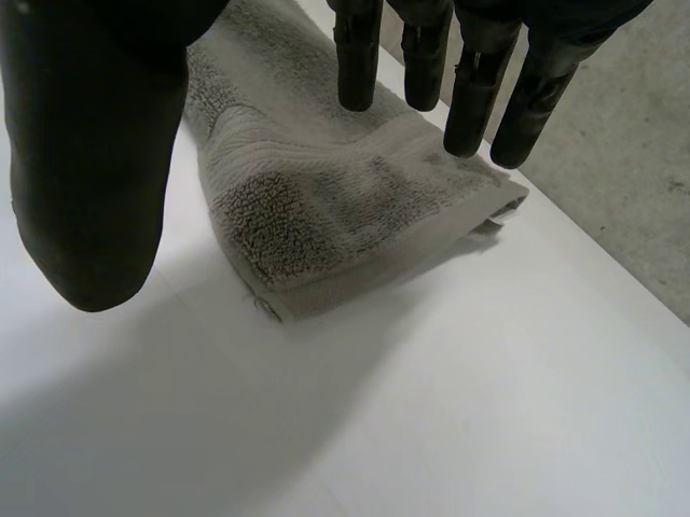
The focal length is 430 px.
* **the surface at 624,56 z distance from camera:** 0.488m
* **the surface at 650,343 z distance from camera:** 0.393m
* **the surface at 561,180 z distance from camera:** 0.560m
